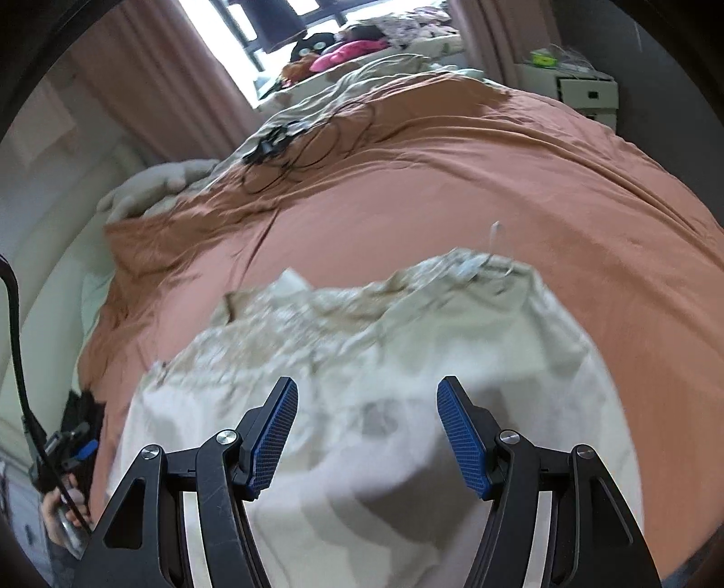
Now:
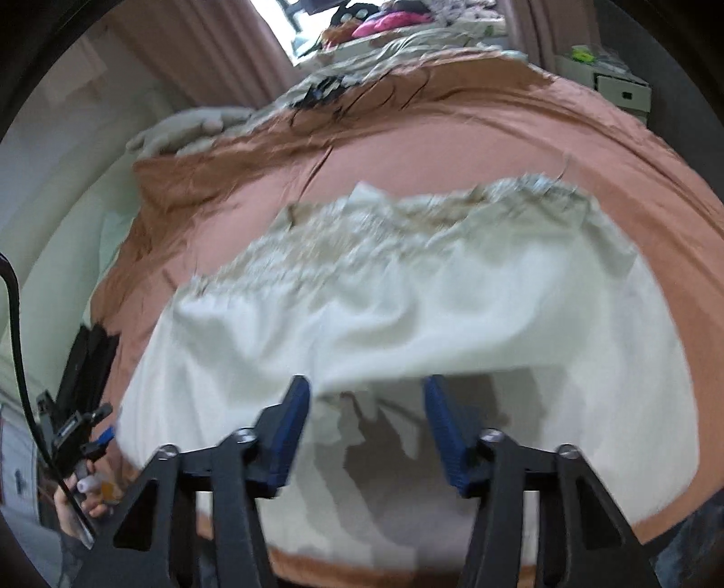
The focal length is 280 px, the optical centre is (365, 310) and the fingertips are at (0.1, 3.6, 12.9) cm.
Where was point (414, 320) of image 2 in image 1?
[325, 443]
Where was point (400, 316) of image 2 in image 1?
[309, 438]
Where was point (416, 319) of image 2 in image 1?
[326, 442]
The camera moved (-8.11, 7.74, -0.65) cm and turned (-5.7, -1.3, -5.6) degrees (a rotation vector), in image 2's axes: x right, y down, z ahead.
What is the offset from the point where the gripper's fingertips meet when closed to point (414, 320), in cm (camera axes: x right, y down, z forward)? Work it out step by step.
In image 1: (325, 443)
Lens distortion: small
With the camera's turn undone = (325, 443) rotated by (5.7, 1.3, 5.6) degrees = (322, 406)
Disparity in x = 322 - 414 = -92 px
Pixels from centre = 322 - 365 = -43 px
Depth = (focal length · move right - pixels from centre · move ahead) / disparity = (280 · (-8.11) - (-43) · (-0.65)) / (-92) = (-2270.8 - 27.95) / (-92) = -2298.75 / (-92) = 25.0 cm
Right of the camera = (x - centre x) · depth / focal length = (414 - 365) · 25.0 / 280 = 4.4 cm
Down from the camera = (y - centre y) · depth / focal length = (320 - 310) · 25.0 / 280 = 0.9 cm
From the fingertips = (right, down, depth) - fingertips = (4.4, 0.9, 25.0) - (0.1, 3.6, 12.9) = (4.3, -2.7, 12.1) cm
Between the fingers? no
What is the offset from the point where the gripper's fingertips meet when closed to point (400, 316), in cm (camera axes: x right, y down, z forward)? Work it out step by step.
In image 1: (309, 438)
Lens distortion: small
With the camera's turn undone = (309, 438) rotated by (5.7, 1.3, 5.6) degrees = (307, 400)
Disparity in x = 307 - 400 = -93 px
Pixels from centre = 307 - 365 = -58 px
Depth = (focal length · move right - pixels from centre · move ahead) / disparity = (280 · (-8.11) - (-58) · (-0.65)) / (-93) = (-2270.8 - 37.7) / (-93) = -2308.5 / (-93) = 24.8 cm
Right of the camera = (x - centre x) · depth / focal length = (400 - 365) · 24.8 / 280 = 3.1 cm
Down from the camera = (y - centre y) · depth / focal length = (316 - 310) · 24.8 / 280 = 0.5 cm
From the fingertips = (right, down, depth) - fingertips = (3.1, 0.5, 24.8) - (0.1, 3.6, 12.9) = (3.0, -3.1, 11.9) cm
Between the fingers? no
